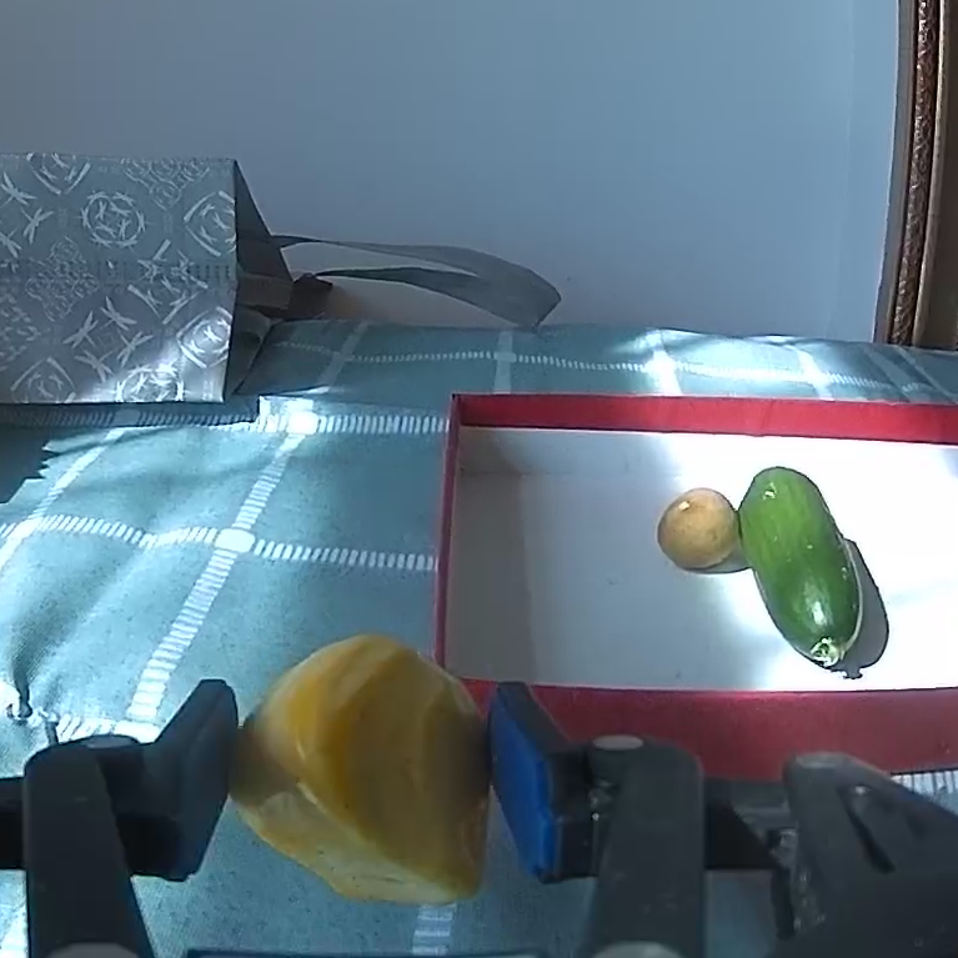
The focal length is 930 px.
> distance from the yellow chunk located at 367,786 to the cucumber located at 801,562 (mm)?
Somewhere around 187 millimeters.
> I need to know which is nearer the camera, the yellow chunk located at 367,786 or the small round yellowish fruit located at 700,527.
The yellow chunk is in front.
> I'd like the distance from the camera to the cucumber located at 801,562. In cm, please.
Its depth is about 26.2 centimeters.
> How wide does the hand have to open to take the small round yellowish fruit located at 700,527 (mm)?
Just about 29 millimeters.
